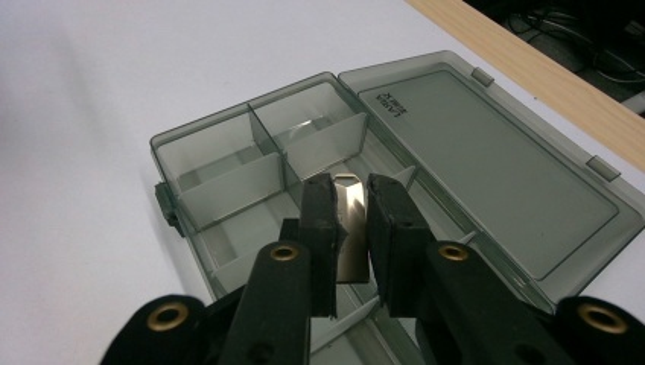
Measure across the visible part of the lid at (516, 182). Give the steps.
True span ≈ 20.5 cm
Edge pixels: (392, 62), (602, 265)
Span in the image = √((602 − 392)² + (265 − 62)²) = 292 px
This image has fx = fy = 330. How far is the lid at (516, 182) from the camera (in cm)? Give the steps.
Distance = focal length × true span ÷ span in the image = 330 × 20.5 ÷ 292 = 23.2 cm
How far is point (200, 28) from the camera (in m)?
0.33
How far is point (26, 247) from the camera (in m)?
0.20
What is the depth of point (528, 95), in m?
0.29
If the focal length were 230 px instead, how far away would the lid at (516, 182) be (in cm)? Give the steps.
Distance = focal length × true span ÷ span in the image = 230 × 20.5 ÷ 292 = 16.1 cm
